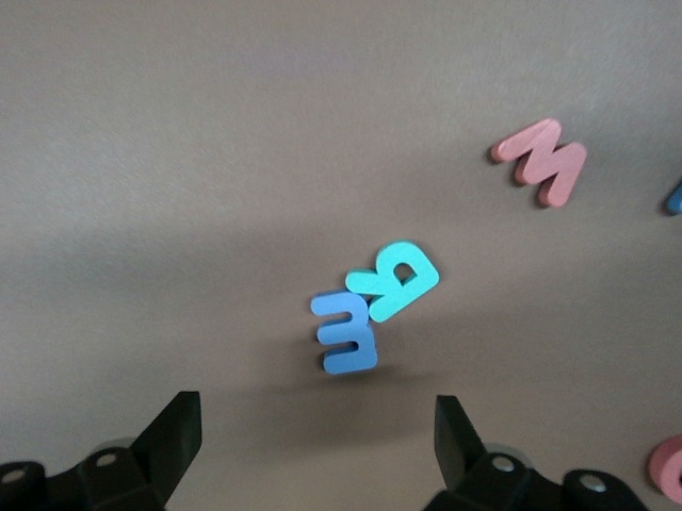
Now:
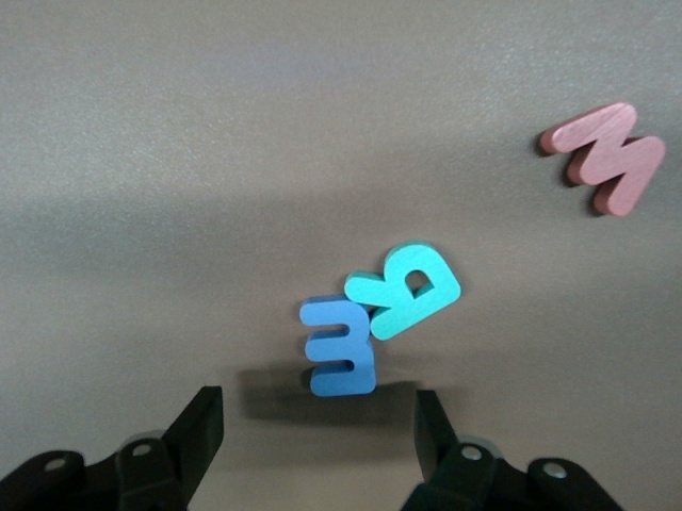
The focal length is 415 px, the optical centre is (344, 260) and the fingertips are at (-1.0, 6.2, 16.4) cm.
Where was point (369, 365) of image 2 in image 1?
[370, 344]
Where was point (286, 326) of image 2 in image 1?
[300, 318]
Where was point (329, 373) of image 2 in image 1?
[339, 353]
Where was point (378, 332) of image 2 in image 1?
[376, 316]
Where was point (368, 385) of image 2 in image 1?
[371, 361]
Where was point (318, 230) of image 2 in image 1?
[320, 237]
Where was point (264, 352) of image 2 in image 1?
[283, 342]
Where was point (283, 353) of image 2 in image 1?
[300, 342]
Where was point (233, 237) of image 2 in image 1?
[252, 249]
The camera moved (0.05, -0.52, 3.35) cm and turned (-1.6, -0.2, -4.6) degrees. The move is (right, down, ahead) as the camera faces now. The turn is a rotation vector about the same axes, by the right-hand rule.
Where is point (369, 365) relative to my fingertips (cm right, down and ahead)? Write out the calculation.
Match in image 1: (370, 344)
Lens distortion: small
Without the rotation = (370, 344) rotated by (1.6, 0.2, 4.6) degrees = (365, 334)
Shift in y = 334 - 365 = -31 px
Pixels from centre = 334 - 260 = 74 px
Depth = (focal length · move down - pixels from centre · move ahead) / shift = (415 · (-0.52) - 74 · 3.35) / (-31) = (-215.8 - 247.9) / (-31) = -463.7 / (-31) = 15.0 cm
Right of the camera = (x - centre x) · depth / focal length = (369 - 344) · 15.0 / 415 = 0.9 cm
Down from the camera = (y - centre y) · depth / focal length = (365 - 260) · 15.0 / 415 = 3.8 cm
From the fingertips = (right, down, depth) - fingertips = (0.9, 3.8, 15.0) - (-1.0, 6.2, 16.4) = (1.9, -2.4, -1.4) cm
Between the fingers? no
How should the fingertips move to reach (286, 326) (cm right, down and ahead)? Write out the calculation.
Match in image 1: (300, 318)
Lens distortion: small
Without the rotation = (300, 318) rotated by (1.6, 0.2, 4.6) degrees = (298, 303)
Shift in y = 303 - 326 = -23 px
Pixels from centre = 303 - 260 = 43 px
Depth = (focal length · move down - pixels from centre · move ahead) / shift = (415 · (-0.52) - 43 · 3.35) / (-23) = (-215.8 - 144.05) / (-23) = -359.85 / (-23) = 15.6 cm
Right of the camera = (x - centre x) · depth / focal length = (286 - 344) · 15.6 / 415 = -2.2 cm
Down from the camera = (y - centre y) · depth / focal length = (326 - 260) · 15.6 / 415 = 2.5 cm
From the fingertips = (right, down, depth) - fingertips = (-2.2, 2.5, 15.6) - (-1.0, 6.2, 16.4) = (-1.2, -3.7, -0.8) cm
Between the fingers? no
